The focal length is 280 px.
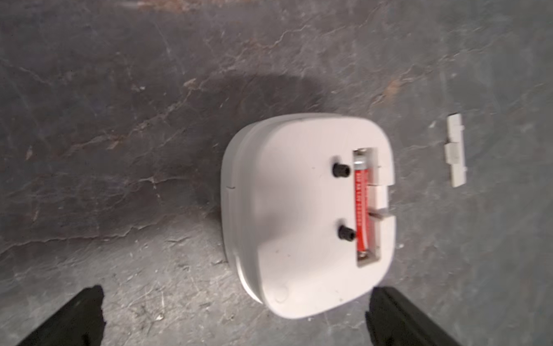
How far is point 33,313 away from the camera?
0.109 m

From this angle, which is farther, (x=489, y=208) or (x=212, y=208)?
(x=489, y=208)

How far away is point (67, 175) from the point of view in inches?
4.33

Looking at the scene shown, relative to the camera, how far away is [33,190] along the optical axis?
10.4 centimetres

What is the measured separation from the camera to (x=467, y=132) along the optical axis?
272 mm

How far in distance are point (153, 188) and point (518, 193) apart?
360 millimetres

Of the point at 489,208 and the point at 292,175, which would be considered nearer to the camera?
the point at 292,175

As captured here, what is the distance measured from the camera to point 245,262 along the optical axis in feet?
0.430

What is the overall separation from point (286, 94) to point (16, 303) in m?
0.163

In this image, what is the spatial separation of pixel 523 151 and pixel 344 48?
252 millimetres

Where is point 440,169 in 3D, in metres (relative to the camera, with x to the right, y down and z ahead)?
(0.132, -0.004, 0.255)

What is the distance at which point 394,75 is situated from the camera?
8.54 inches

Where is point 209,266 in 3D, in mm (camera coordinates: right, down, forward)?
(-38, 47, 151)

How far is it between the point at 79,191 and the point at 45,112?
0.035 m

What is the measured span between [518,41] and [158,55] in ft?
1.162

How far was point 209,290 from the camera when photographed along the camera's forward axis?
0.152m

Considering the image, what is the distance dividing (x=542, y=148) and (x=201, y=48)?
0.389m

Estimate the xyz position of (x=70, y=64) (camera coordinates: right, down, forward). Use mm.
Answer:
(-91, -45, 106)

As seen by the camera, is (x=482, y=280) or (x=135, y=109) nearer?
(x=135, y=109)

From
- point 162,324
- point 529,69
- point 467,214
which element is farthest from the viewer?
point 529,69

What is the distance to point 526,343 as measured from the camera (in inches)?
14.04

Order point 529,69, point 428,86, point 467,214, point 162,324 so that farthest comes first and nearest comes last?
point 529,69 > point 467,214 > point 428,86 > point 162,324

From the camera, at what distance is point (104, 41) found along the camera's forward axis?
0.112m
